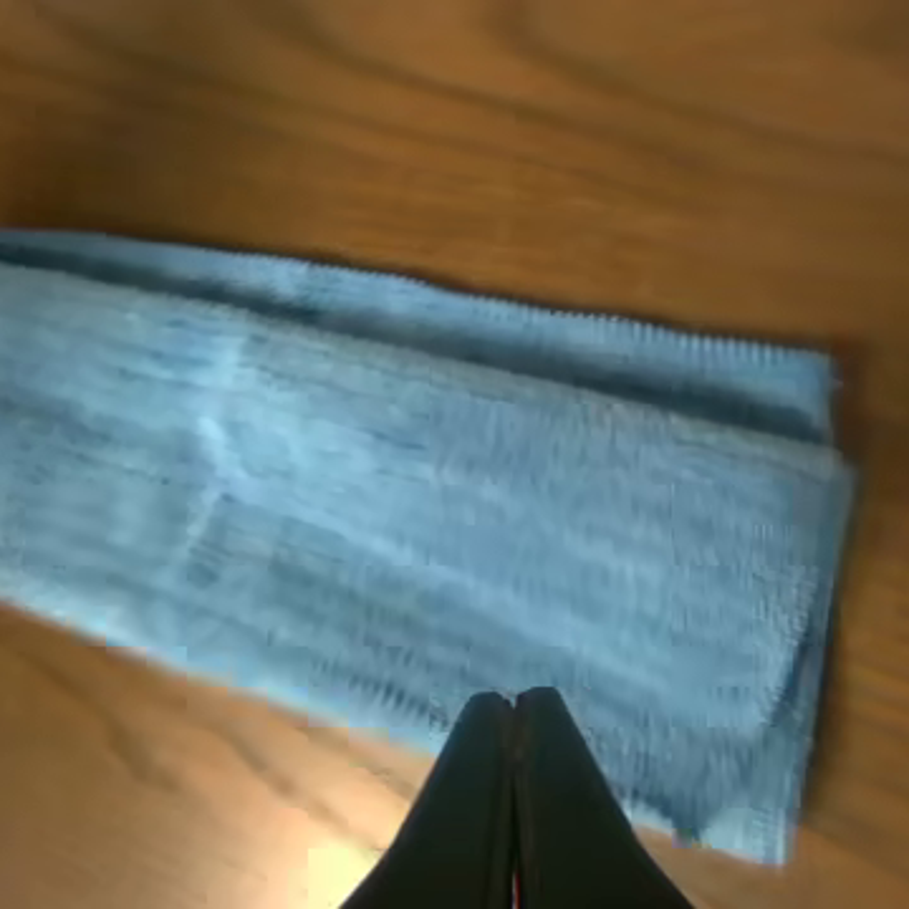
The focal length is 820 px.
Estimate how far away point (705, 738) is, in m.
0.179
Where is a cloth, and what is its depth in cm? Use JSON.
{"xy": [390, 493], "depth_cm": 20.0}
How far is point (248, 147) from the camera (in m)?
0.254
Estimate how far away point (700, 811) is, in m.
0.179
